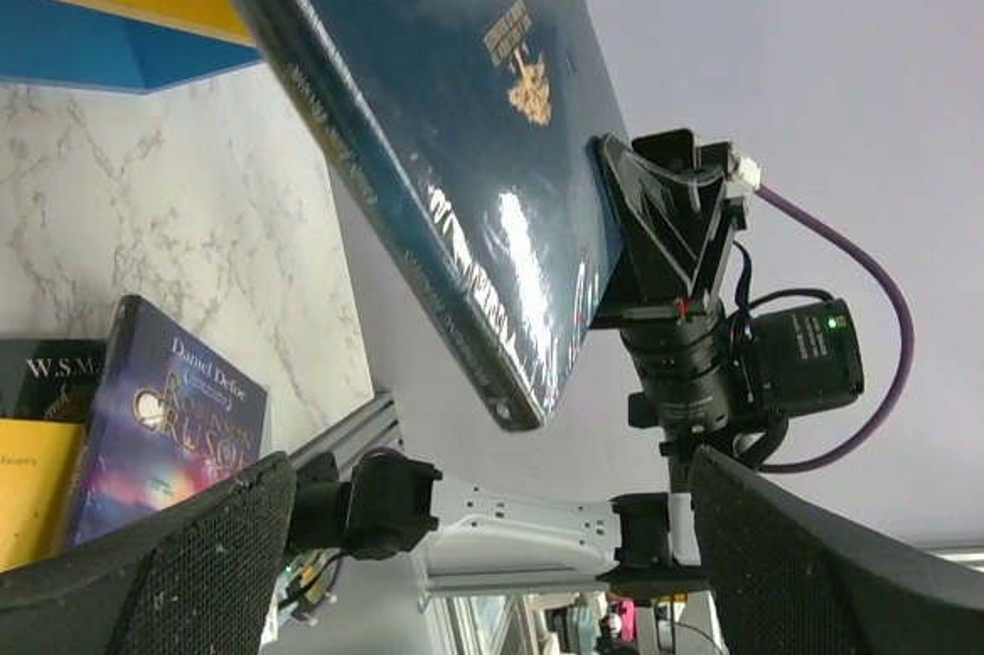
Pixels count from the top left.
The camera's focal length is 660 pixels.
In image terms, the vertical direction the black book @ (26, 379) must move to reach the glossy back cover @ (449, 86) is up.
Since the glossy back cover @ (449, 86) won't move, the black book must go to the right in the image to meet it.
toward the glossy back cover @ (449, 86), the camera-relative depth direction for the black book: closer
